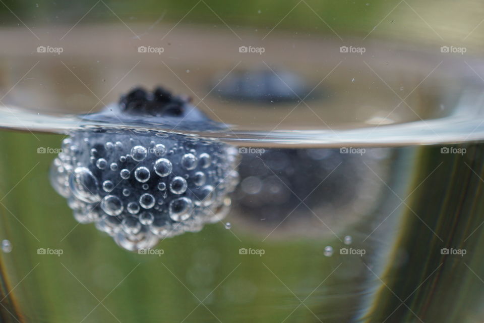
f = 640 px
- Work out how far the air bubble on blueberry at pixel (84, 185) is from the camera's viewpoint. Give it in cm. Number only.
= 5.4
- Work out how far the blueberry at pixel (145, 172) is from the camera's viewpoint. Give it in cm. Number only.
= 5.2
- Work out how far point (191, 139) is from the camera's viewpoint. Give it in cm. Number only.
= 5.3
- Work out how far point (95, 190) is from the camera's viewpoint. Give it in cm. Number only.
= 5.3
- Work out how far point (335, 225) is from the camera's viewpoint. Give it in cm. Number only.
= 5.4
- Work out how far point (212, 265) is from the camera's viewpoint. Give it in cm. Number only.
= 5.4
